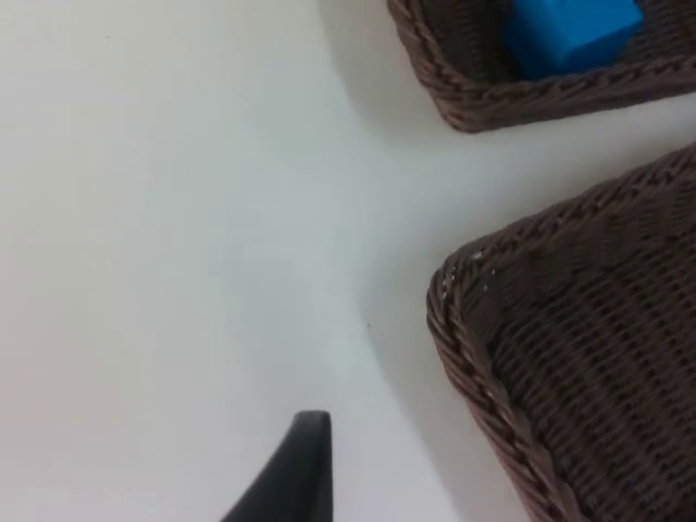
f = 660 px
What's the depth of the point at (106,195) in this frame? 36.9cm.
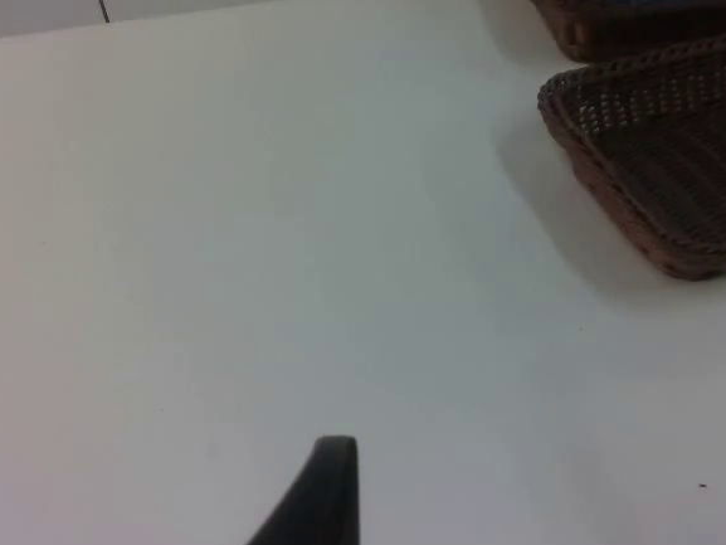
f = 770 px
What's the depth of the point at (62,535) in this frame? 40.9cm.
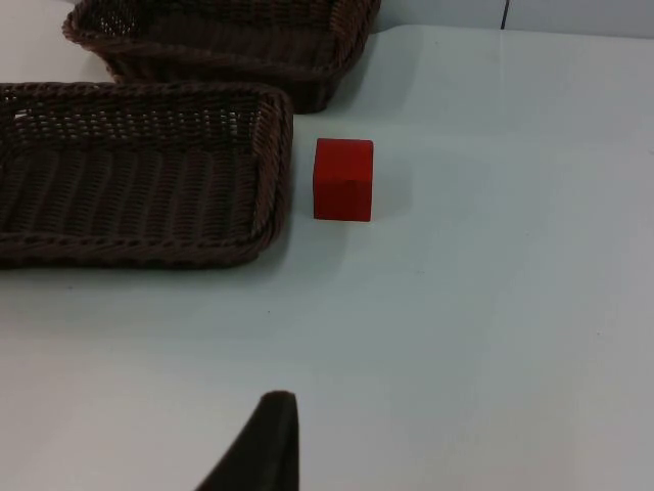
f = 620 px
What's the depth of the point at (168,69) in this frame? 59.7cm.
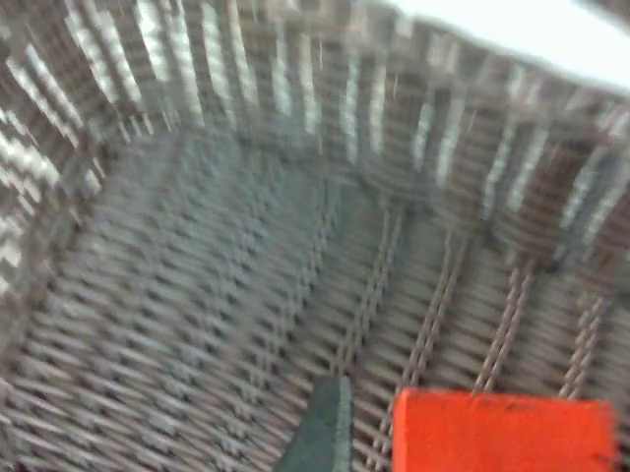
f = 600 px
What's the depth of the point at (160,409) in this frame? 18.9cm.
